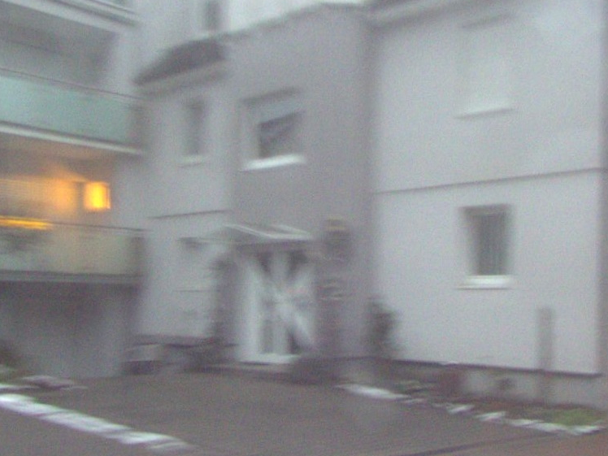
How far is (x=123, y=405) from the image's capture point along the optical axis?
1008cm

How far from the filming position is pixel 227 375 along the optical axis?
13538 millimetres

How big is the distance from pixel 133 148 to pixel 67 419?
32.2ft

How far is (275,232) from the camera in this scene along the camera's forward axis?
13.0m

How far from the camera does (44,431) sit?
8.20m

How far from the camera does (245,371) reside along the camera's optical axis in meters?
13.7

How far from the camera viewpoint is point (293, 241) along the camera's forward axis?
14.3 meters

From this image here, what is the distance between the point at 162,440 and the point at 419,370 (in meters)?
6.17

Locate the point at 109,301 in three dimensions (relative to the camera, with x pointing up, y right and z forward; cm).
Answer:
(-162, -448, 1830)

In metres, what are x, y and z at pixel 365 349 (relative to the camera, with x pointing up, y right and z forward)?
(-1.99, 1.03, 13.62)

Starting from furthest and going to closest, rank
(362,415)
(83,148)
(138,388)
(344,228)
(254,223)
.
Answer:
(83,148) > (254,223) > (344,228) > (138,388) > (362,415)

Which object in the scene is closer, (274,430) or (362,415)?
(274,430)

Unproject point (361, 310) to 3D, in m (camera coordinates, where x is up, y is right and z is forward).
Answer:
(-1.34, 0.95, 13.61)

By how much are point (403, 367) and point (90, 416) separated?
6.02 metres

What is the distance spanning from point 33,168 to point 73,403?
9150 mm

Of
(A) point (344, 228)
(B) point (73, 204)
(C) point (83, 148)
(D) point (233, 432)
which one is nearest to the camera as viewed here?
(D) point (233, 432)

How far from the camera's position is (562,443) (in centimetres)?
897

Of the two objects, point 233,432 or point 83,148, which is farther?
point 83,148

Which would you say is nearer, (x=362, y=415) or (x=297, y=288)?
(x=362, y=415)

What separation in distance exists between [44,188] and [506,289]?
1092 cm

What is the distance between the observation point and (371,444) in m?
8.27

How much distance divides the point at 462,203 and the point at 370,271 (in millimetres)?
1939

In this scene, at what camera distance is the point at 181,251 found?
17.8 metres
